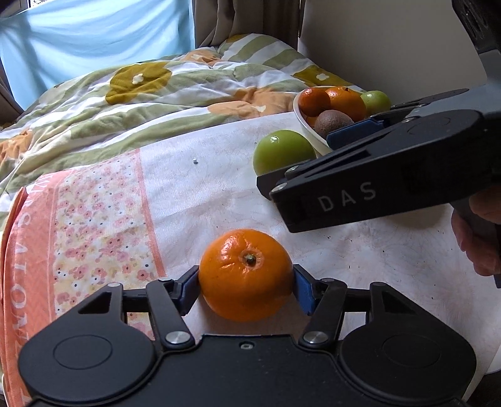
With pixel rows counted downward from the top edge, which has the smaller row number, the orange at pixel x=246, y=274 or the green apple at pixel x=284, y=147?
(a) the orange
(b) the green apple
(b) the green apple
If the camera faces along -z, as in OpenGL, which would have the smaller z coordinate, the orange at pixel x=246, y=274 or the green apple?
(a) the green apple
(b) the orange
(a) the green apple
